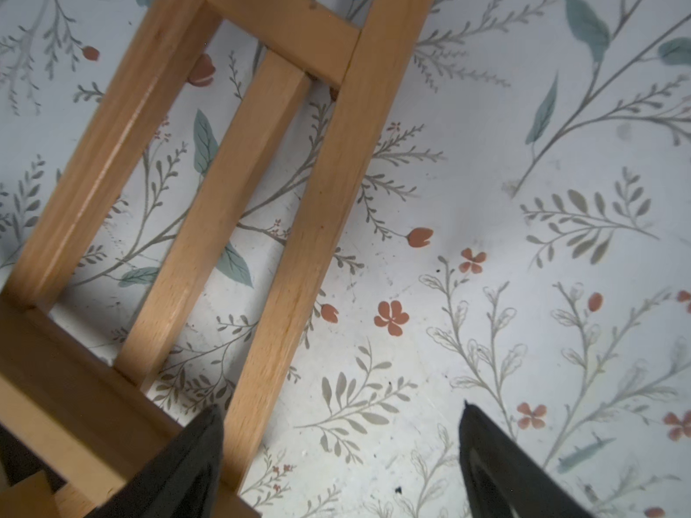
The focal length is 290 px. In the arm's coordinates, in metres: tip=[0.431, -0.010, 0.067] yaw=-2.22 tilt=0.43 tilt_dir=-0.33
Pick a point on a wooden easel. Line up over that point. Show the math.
Wooden easel: at (70, 404)
Where the gripper would land: (362, 354)
Gap right in the image ≈ -0.126 m
Gap up in the image ≈ -0.014 m
Image right, in the arm's axes = (cos(yaw), sin(yaw)) = (cos(-2.22), sin(-2.22)) = (-0.605, -0.797)
Image up, in the arm's axes = (-sin(yaw), cos(yaw)) = (0.797, -0.605)
Move = gap right × image right + gap up × image up = -0.126 × (-0.605, -0.797) + (-0.014) × (0.797, -0.605) = (0.065, 0.109) m
New position = tip + move = (0.431, -0.010) + (0.065, 0.109) = (0.496, 0.099) m
Distance to move = √(0.065² + 0.109²) = 0.127 m
Lined up already (within 0.02 m)? 0.127 ≥ 0.02, so no
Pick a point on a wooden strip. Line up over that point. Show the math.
Wooden strip: at (391, 38)
Where the gripper would land: (362, 354)
Gap right in the image ≈ 0.014 m
Gap up in the image ≈ 0.126 m
Image right, in the arm's axes = (cos(yaw), sin(yaw)) = (cos(-2.22), sin(-2.22)) = (-0.605, -0.797)
Image up, in the arm's axes = (-sin(yaw), cos(yaw)) = (0.797, -0.605)
Move = gap right × image right + gap up × image up = 0.014 × (-0.605, -0.797) + 0.126 × (0.797, -0.605) = (0.092, -0.087) m
New position = tip + move = (0.431, -0.010) + (0.092, -0.087) = (0.523, -0.097) m
Distance to move = √(0.092² + (-0.087)²) = 0.127 m
Lined up already (within 0.02 m)? 0.127 ≥ 0.02, so no
